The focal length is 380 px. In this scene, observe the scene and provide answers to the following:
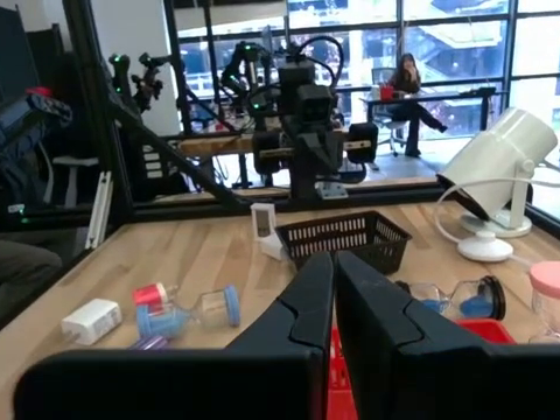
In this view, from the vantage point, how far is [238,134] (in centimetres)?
180.6

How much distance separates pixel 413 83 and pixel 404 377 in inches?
153.55

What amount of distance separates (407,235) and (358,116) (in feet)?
11.586

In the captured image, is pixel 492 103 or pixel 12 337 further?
pixel 492 103

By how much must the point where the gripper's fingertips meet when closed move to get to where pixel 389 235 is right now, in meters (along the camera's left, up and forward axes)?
(-0.132, -0.017, 0.402)

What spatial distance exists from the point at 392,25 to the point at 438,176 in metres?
3.896

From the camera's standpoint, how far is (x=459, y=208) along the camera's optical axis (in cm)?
68.9

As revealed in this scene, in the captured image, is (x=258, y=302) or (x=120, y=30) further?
(x=120, y=30)

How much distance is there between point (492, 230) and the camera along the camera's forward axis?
1.798 ft

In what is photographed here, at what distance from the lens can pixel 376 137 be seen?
572mm

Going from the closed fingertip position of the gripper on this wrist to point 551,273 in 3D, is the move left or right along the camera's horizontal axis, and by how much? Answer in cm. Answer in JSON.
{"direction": "right", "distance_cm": 18.5}

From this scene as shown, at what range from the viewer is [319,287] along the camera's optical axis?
0.263ft

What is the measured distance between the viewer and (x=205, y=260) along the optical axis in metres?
0.580

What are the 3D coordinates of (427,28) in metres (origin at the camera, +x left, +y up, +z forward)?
(-1.550, 1.903, 3.859)

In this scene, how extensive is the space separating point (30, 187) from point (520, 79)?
4500mm

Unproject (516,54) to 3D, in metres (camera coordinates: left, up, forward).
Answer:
(-2.467, 1.626, 3.776)

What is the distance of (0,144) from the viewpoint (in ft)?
2.515

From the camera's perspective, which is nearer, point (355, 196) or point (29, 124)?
point (355, 196)

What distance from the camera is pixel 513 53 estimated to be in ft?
12.364

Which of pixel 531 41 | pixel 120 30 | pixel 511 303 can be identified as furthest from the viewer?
pixel 531 41

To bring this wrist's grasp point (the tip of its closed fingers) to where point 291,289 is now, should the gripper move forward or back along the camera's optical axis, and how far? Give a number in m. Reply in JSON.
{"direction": "back", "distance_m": 0.029}

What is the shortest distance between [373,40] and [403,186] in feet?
12.041

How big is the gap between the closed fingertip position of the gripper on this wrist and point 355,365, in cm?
2.9

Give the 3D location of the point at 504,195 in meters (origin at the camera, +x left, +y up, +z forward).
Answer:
(-0.325, 0.021, 0.527)

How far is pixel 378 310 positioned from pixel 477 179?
0.532 metres

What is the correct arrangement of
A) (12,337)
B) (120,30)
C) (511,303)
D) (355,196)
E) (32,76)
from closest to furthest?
(511,303), (12,337), (355,196), (120,30), (32,76)

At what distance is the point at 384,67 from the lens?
3991mm
